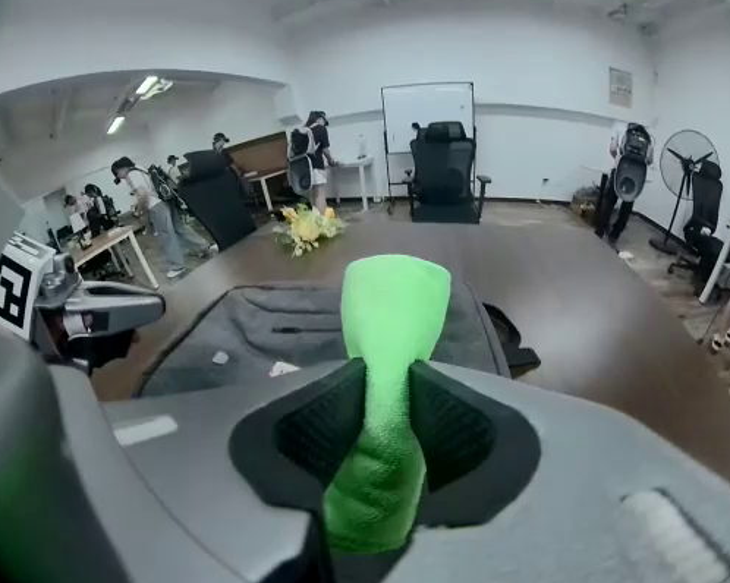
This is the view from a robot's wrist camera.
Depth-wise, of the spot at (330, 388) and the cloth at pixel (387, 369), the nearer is the spot at (330, 388).
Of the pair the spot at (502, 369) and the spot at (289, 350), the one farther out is the spot at (289, 350).
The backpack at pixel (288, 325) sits 31.8 cm from the camera.
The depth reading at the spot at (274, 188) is 367.7 cm.
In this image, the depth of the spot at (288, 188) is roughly 354.5 cm.
